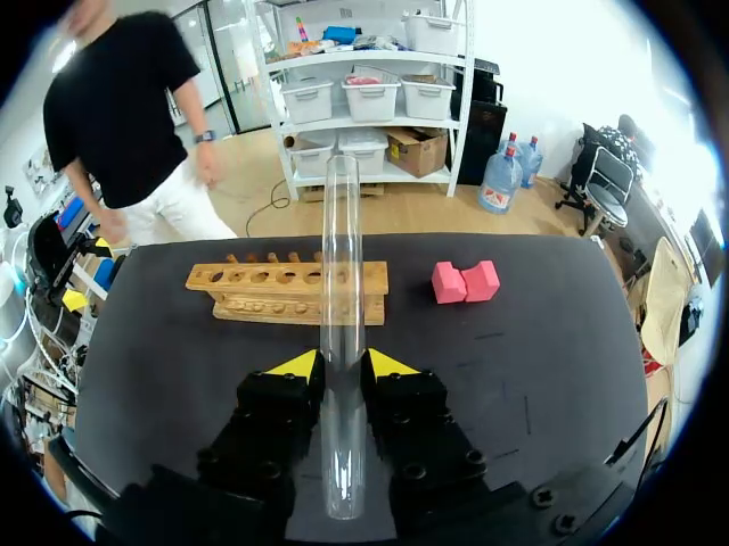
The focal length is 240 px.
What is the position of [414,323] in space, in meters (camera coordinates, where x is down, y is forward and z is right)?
(0.074, 0.291, 0.081)

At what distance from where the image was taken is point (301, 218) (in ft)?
5.236

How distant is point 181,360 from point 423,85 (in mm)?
1436

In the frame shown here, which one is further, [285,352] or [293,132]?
[293,132]

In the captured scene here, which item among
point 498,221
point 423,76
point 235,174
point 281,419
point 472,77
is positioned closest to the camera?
point 281,419

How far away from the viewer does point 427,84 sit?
37.63 inches

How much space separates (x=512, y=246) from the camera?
355 millimetres

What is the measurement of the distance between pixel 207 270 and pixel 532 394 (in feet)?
1.450

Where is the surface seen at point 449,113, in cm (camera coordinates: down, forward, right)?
(-98.0, 123.1, 63.9)

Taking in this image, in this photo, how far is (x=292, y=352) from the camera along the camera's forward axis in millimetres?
278

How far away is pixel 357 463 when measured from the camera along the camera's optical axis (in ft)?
0.295

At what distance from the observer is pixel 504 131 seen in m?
1.534

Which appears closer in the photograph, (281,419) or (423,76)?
(281,419)

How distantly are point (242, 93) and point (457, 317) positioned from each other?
362.7 cm

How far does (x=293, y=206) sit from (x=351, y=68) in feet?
3.663

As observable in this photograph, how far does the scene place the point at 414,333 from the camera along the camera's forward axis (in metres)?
0.283

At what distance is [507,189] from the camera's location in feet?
4.255

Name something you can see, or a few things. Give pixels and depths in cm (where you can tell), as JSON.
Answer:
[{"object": "rack", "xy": [291, 291], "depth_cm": 23.7}, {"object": "test tube", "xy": [340, 228]}, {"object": "pink block", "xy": [469, 279], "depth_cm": 29.9}]
